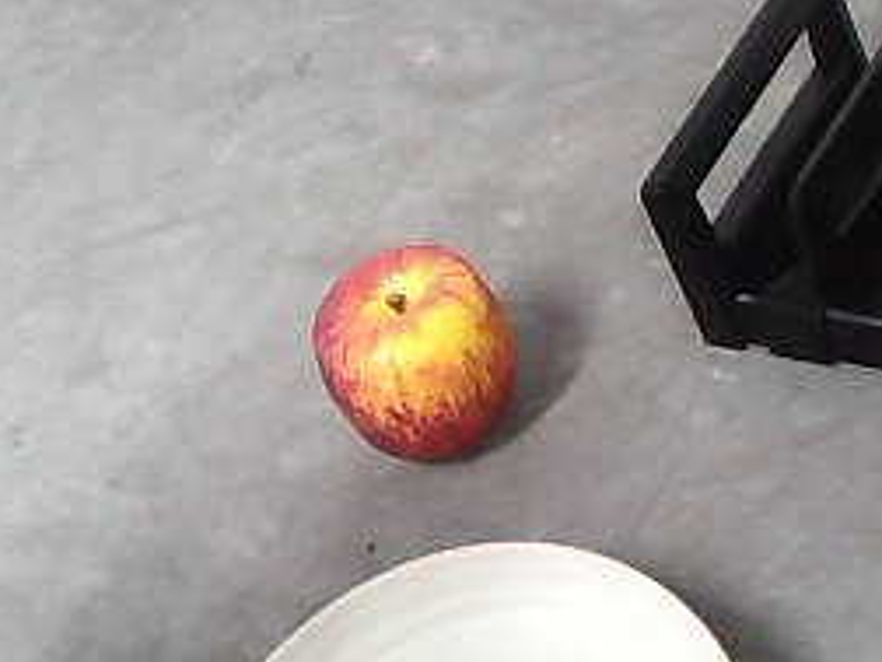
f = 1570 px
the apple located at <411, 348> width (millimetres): 69
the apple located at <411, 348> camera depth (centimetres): 55.3
